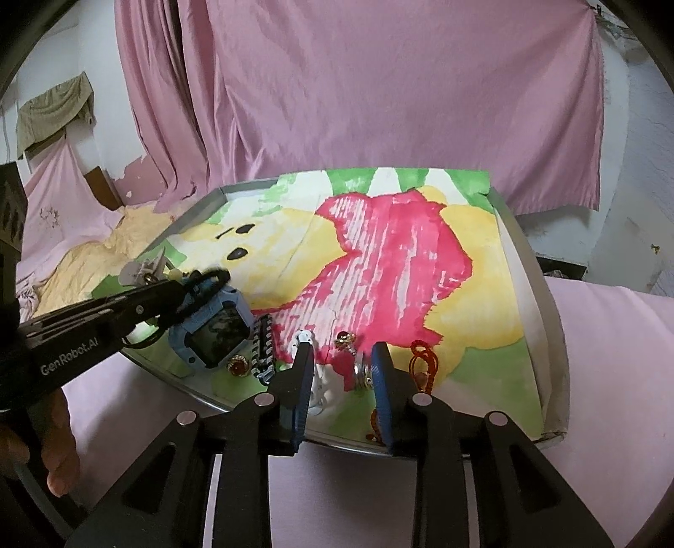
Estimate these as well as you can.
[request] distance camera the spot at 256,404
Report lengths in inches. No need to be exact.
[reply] 3 in
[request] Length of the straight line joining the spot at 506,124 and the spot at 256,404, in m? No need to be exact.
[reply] 0.91 m
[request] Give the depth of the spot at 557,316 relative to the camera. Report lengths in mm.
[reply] 100 mm
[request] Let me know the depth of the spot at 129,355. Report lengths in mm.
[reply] 123 mm
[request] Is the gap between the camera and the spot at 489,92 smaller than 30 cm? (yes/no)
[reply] no
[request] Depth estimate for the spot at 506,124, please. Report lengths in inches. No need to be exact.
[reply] 22 in
